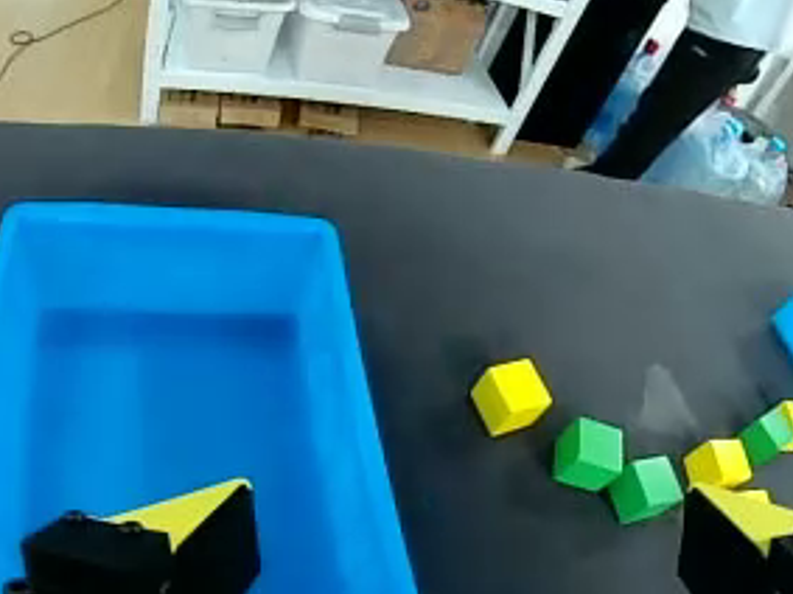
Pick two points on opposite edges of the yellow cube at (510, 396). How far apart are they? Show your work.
Actual span ≈ 3.8 cm
Opposite edges: (496, 367), (526, 428)
Span in pixels = √((526 - 496)² + (428 - 367)²) = 68 px
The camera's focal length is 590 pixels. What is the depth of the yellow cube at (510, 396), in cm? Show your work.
Distance = focal length · actual span / span in pixels = 590 · 3.8 / 68 = 33.0 cm
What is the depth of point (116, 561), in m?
0.06
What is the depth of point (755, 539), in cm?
8.0
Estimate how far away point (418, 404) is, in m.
0.33
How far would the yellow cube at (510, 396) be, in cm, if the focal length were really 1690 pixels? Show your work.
Distance = focal length · actual span / span in pixels = 1690 · 3.8 / 68 = 94.4 cm
